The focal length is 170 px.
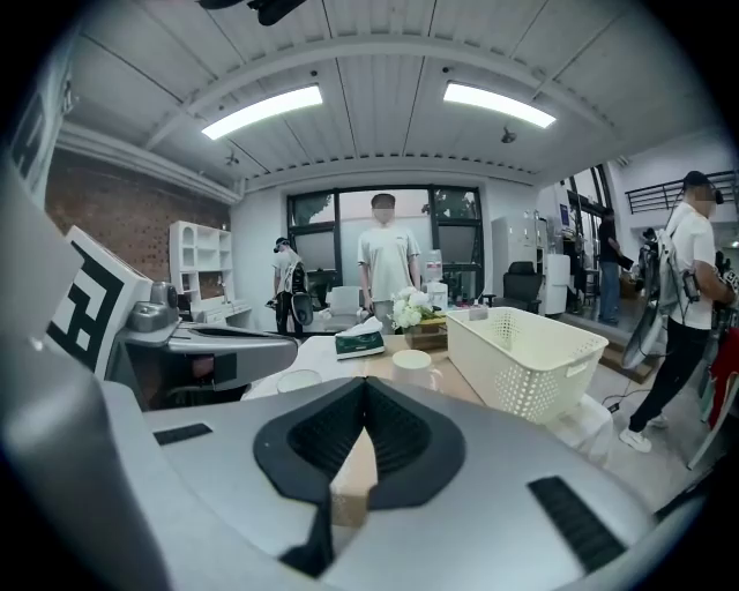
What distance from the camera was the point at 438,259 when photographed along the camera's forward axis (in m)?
2.318

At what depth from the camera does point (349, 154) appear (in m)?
2.266

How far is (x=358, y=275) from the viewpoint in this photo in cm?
305.0

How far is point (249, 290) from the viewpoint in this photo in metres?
2.750

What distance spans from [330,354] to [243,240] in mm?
3199

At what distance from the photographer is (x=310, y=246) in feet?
9.958

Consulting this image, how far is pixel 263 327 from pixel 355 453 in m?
3.216

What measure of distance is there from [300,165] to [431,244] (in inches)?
102.59

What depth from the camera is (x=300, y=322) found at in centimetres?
228.2

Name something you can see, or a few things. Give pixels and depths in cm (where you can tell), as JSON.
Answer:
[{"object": "greyish cup", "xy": [298, 380], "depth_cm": 28.4}, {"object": "white cup", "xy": [412, 364], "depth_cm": 32.9}, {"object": "basket", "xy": [530, 352]}]

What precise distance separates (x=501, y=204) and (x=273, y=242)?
398.2 centimetres

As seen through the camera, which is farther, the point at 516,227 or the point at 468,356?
the point at 516,227

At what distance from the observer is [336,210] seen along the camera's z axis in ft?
9.508

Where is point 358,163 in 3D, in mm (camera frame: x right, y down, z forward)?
(-169, -2069, 2418)

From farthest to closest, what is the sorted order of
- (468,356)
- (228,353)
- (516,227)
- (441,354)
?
(516,227) > (441,354) > (468,356) > (228,353)

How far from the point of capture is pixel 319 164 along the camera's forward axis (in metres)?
2.442

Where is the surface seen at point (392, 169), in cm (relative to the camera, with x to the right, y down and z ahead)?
(36.1, -194.8, 240.6)

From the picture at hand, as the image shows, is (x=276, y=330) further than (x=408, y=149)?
Yes
